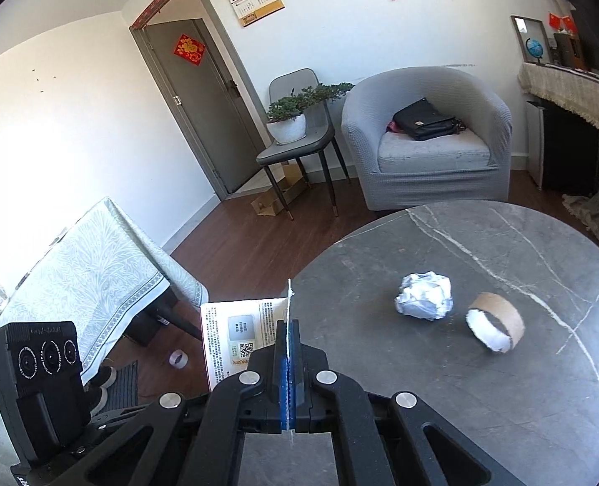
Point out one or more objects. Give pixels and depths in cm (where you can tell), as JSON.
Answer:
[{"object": "cardboard ring", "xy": [496, 327]}, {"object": "crumpled paper ball", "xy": [424, 297], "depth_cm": 19.2}, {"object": "table", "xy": [496, 417]}]

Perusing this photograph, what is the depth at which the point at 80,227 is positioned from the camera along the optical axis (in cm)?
42.8

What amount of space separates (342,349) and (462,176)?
3.077 ft

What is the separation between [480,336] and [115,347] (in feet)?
5.72

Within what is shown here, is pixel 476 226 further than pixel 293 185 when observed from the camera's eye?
No

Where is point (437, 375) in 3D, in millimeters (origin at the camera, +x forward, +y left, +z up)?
(166, -114, -105)

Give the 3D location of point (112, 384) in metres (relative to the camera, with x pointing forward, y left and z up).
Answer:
(0.933, 0.997, -0.743)

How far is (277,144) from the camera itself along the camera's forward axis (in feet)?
4.67

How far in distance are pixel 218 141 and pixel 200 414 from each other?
259.9 cm

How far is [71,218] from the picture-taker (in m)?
1.23

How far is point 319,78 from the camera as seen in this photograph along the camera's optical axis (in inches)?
53.12

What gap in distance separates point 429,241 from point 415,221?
0.05 metres

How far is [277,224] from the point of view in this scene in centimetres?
160.4

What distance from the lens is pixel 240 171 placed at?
8.422 feet

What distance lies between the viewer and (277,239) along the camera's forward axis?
1.46 m

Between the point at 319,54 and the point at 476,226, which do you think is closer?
the point at 476,226

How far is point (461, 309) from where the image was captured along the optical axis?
20.3cm

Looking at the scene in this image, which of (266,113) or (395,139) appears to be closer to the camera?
(395,139)
